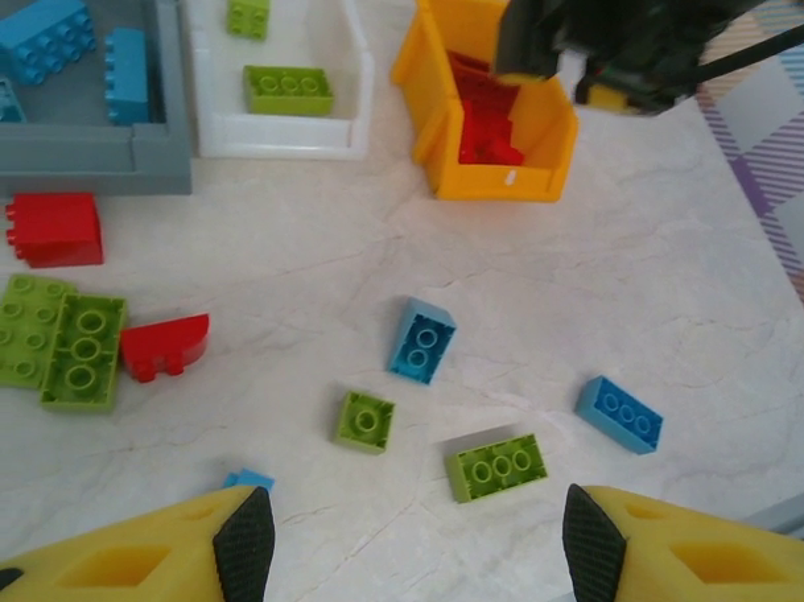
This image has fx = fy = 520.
Which way sideways should the blue brick at (605, 405) move so that it sits halfway across the photo horizontally?
=> Left
As the picture shows it, must the small green lego at (367, 415) be moved right or left so that it lines up with the unmoving gripper?
=> Right
With respect to the long green lego at (482, 471), is the blue brick at (605, 405) on the right or the left as seen in the photo?
=> Right
Would moving the gripper ahead by 10 centimeters leave its fingertips short of the small green lego at (367, 415)?
=> Yes
